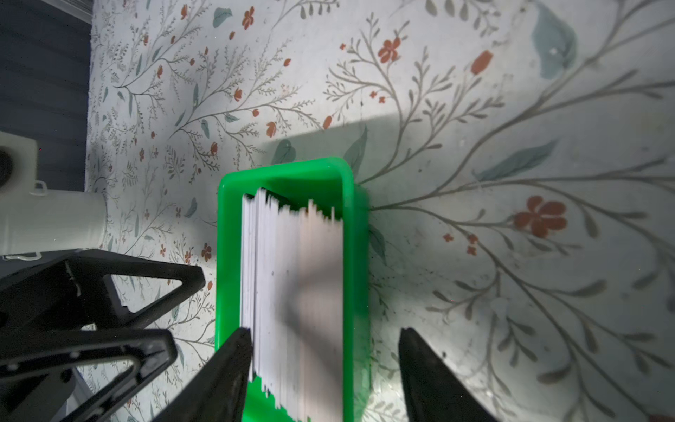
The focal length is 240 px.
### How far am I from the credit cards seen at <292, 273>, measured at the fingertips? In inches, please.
1.1

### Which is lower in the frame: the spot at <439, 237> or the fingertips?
the fingertips

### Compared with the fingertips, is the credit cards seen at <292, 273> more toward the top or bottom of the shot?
top

